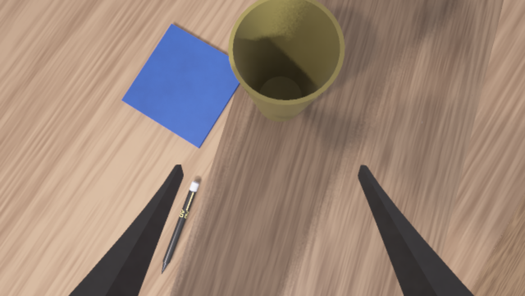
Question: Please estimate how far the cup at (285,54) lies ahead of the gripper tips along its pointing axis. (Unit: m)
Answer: Approximately 0.137 m.

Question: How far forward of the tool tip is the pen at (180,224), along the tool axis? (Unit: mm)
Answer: Approximately 60 mm.

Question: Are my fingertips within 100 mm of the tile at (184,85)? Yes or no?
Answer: No.

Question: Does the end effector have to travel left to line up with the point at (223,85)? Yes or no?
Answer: Yes.

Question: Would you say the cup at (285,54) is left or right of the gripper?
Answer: Right.

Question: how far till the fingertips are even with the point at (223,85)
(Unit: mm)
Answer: Approximately 160 mm.

